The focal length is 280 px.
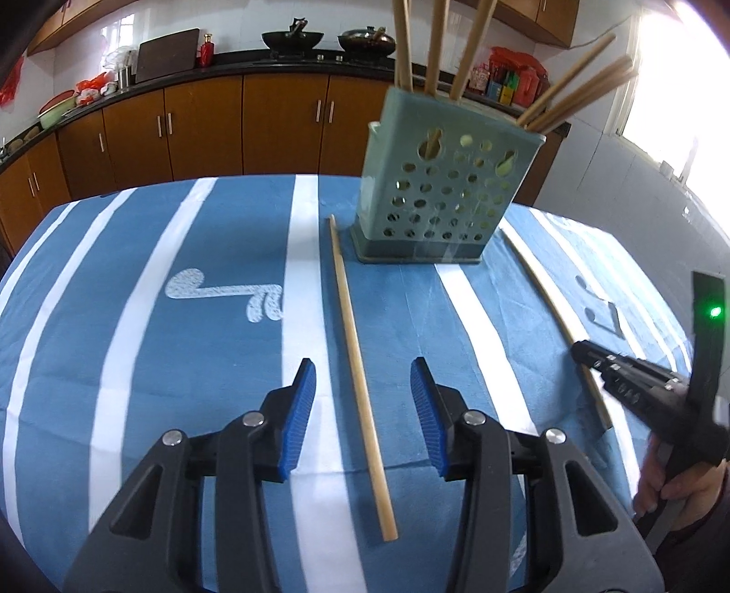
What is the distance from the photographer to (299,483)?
117 millimetres

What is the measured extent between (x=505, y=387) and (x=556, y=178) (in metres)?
1.997

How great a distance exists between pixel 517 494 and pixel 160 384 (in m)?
0.229

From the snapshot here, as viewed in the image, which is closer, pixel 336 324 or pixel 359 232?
pixel 336 324

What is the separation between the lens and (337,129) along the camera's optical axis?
1.151m

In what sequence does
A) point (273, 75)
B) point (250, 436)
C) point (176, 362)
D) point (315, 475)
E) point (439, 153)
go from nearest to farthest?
1. point (250, 436)
2. point (315, 475)
3. point (176, 362)
4. point (439, 153)
5. point (273, 75)

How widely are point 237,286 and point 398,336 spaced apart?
0.125 meters

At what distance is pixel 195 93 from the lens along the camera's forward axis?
2.659ft

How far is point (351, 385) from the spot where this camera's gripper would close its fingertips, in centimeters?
3.6

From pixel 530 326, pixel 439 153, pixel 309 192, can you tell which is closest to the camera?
pixel 439 153

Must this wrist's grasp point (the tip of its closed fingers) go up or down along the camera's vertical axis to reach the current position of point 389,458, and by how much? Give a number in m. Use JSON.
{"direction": "down", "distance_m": 0.053}

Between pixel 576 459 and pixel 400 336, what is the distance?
147 mm

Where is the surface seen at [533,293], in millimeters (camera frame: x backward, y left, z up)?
(-256, -178, 5)

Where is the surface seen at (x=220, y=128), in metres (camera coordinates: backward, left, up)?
(-0.985, 0.655, 0.774)

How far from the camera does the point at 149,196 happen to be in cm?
26.2

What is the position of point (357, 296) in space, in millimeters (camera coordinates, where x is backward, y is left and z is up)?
(-211, 5, 1)

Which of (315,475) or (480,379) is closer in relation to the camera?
(315,475)

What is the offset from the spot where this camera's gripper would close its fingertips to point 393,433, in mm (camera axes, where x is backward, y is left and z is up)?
(-15, -17, -42)

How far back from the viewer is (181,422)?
4.85 inches

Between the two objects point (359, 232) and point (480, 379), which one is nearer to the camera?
point (480, 379)

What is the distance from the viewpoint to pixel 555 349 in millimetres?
208

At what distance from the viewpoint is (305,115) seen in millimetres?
1058

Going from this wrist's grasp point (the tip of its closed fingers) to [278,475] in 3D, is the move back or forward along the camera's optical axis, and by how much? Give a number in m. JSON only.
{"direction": "back", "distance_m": 0.068}

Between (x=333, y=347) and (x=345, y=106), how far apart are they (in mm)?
1276

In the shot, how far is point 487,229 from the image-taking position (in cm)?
23.9

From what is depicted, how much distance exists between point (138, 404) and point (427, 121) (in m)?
0.252

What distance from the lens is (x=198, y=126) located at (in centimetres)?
93.7
